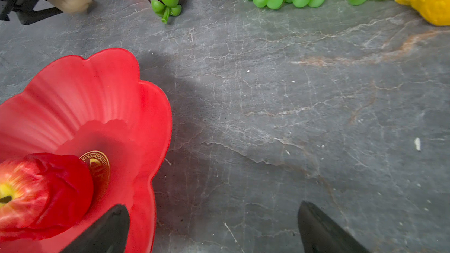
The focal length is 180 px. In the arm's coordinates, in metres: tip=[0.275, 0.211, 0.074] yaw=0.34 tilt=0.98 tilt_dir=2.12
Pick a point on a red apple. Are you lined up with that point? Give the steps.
Red apple: at (32, 199)
Going straight down, the gripper lands at: (233, 210)
Offset right in the picture ≈ -0.140 m
Offset up in the picture ≈ 0.008 m
Picture right, in the arm's axes = (cos(yaw), sin(yaw)) = (cos(0.34), sin(0.34)) = (0.943, 0.333)
Picture up, in the arm's axes = (-sin(yaw), cos(yaw)) = (-0.333, 0.943)
Move = offset right · picture right + offset up · picture up = -0.140 · (0.943, 0.333) + 0.008 · (-0.333, 0.943) = (-0.135, -0.039) m
New position = tip + move = (0.275, 0.211) + (-0.135, -0.039) = (0.140, 0.172) m
Distance to move = √((-0.135)² + (-0.039)²) = 0.141 m
Lined up (within 0.02 m)? 0.141 ≥ 0.02, so no
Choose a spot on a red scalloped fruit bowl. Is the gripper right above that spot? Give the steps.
Red scalloped fruit bowl: at (85, 107)
Going straight down, the gripper lands at: (233, 210)
Offset right in the picture ≈ -0.177 m
Offset up in the picture ≈ 0.108 m
Picture right, in the arm's axes = (cos(yaw), sin(yaw)) = (cos(0.34), sin(0.34)) = (0.943, 0.333)
Picture up, in the arm's axes = (-sin(yaw), cos(yaw)) = (-0.333, 0.943)
Move = offset right · picture right + offset up · picture up = -0.177 · (0.943, 0.333) + 0.108 · (-0.333, 0.943) = (-0.203, 0.043) m
New position = tip + move = (0.275, 0.211) + (-0.203, 0.043) = (0.072, 0.254) m
Distance to move = √((-0.203)² + 0.043²) = 0.208 m
Lined up (within 0.02 m)? 0.208 ≥ 0.02, so no
